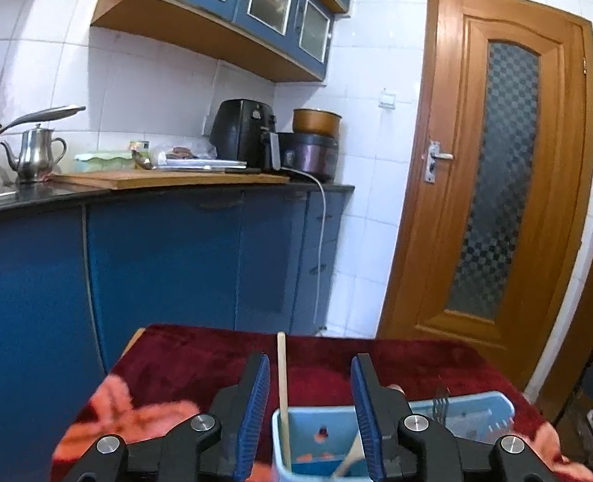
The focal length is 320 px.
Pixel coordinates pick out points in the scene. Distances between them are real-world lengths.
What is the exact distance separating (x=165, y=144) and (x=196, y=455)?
1.285 m

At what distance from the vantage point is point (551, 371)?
102.8 cm

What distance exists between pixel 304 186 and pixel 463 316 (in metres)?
0.922

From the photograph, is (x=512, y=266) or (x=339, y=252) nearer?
(x=512, y=266)

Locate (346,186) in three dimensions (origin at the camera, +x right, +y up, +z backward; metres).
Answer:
(0.230, 0.259, -1.481)

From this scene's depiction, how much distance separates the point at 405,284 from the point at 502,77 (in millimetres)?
1073

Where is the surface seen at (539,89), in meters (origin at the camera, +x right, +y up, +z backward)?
(1.044, 0.716, -1.001)

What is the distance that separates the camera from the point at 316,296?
1.520m

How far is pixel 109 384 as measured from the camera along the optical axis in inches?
11.77

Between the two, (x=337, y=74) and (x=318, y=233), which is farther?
(x=337, y=74)

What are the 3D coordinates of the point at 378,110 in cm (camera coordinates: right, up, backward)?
(38.3, 63.7, -142.4)

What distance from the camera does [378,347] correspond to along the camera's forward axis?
0.469 metres

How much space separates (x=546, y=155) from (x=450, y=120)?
1.525ft

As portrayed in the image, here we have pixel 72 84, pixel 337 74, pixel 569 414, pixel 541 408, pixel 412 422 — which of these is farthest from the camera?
pixel 337 74

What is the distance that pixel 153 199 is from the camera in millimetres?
622

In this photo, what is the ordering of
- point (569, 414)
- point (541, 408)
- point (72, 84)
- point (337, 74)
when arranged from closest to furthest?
1. point (569, 414)
2. point (72, 84)
3. point (541, 408)
4. point (337, 74)

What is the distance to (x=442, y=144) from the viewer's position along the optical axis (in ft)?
4.028

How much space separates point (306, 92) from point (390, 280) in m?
1.059

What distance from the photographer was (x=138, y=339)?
1.309 ft

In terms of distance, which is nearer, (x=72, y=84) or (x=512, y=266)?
(x=72, y=84)

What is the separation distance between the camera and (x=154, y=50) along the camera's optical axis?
3.217ft

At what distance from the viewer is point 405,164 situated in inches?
55.29

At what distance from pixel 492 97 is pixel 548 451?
53.46 inches
